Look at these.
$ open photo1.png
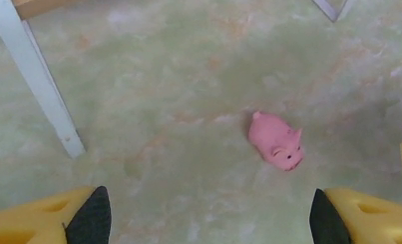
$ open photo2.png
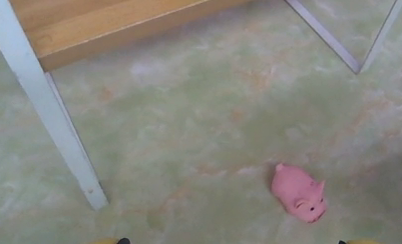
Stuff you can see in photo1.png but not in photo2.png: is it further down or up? down
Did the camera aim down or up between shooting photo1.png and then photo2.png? up
